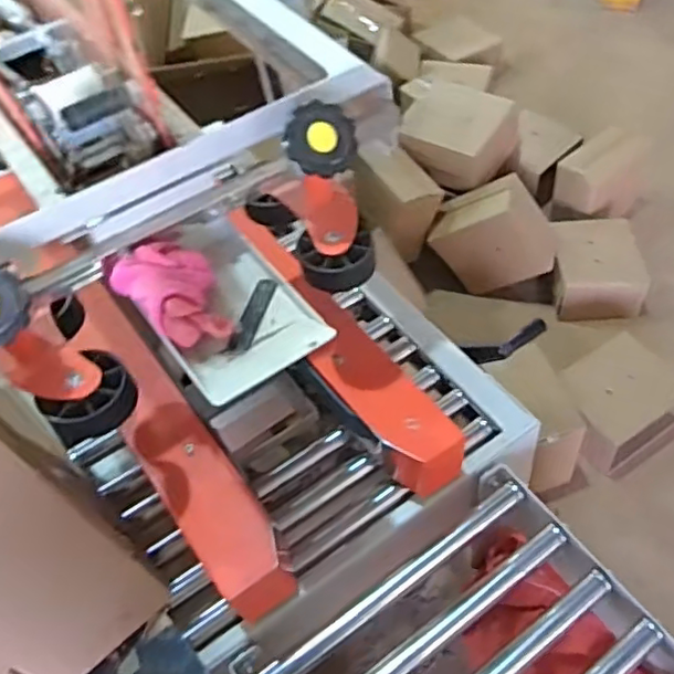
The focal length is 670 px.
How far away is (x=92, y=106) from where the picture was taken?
63.1 cm

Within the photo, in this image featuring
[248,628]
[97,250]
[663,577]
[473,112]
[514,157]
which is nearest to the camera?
[97,250]

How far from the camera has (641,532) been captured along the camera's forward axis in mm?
1919

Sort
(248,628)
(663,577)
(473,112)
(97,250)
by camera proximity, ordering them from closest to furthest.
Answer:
(97,250), (248,628), (663,577), (473,112)

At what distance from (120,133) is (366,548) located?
20.64 inches

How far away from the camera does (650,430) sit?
6.270ft

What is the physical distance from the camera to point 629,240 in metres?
2.147

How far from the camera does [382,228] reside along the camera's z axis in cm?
208.7

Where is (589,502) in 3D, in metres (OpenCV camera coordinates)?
(0.784, 0.510, 1.964)

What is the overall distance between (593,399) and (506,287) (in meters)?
0.572

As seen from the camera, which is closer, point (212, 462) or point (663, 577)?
point (212, 462)

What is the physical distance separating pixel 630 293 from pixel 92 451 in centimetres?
184.5

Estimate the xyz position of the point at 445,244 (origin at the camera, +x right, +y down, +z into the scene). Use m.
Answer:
(0.355, -0.292, 2.164)

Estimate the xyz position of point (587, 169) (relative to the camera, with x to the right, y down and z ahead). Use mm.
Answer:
(894, -595, 2362)

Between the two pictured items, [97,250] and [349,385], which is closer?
[97,250]

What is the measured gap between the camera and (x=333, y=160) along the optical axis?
66.7 centimetres

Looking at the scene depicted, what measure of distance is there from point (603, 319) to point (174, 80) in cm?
148.2

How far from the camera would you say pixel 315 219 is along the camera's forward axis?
2.492 ft

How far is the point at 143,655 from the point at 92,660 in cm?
4.9

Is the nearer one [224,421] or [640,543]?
[224,421]

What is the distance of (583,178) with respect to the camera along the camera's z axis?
238.9 centimetres

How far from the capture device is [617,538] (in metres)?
1.927

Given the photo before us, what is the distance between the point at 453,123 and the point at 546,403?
0.942 metres
